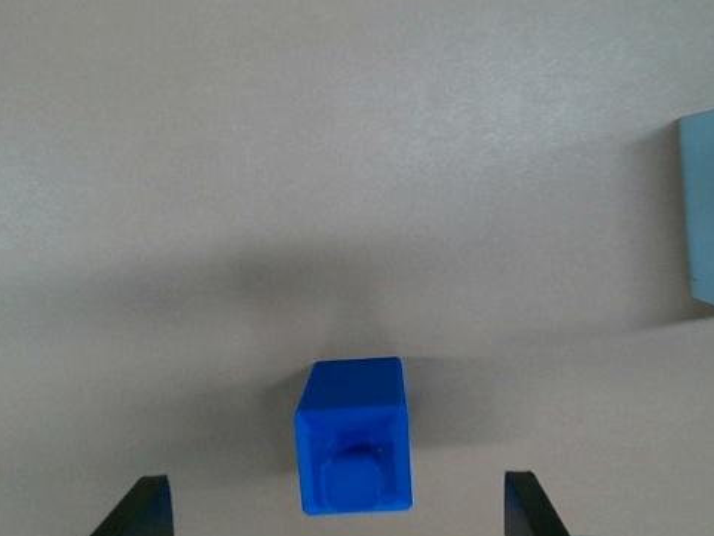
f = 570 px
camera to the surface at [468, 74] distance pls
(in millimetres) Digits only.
269

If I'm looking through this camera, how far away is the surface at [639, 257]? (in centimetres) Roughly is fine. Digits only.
28

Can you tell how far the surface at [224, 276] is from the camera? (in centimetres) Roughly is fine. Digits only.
29

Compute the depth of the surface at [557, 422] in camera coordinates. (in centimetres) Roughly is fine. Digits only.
29

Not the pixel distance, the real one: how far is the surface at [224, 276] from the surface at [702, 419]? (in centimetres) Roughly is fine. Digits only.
25

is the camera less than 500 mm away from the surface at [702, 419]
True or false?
True.

